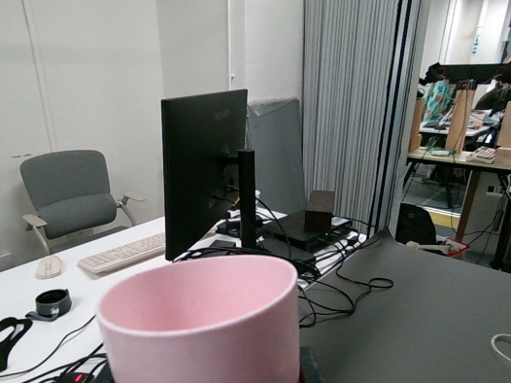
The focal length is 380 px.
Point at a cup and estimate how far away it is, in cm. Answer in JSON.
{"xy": [205, 365], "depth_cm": 9.7}
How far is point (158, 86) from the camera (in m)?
2.516
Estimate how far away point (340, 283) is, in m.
0.967
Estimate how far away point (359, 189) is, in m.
2.385
